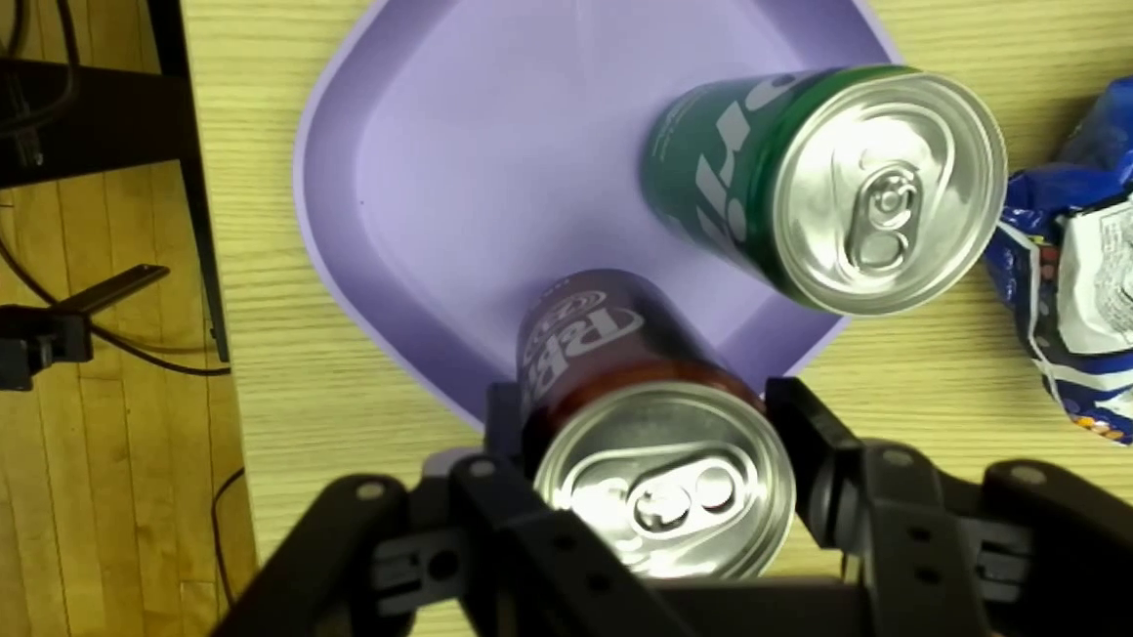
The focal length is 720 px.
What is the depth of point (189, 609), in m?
1.174
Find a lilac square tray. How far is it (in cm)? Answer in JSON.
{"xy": [488, 101], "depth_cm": 24.5}
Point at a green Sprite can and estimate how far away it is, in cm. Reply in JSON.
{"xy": [826, 172], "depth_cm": 15.4}
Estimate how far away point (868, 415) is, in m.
0.294
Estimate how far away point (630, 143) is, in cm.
25.2
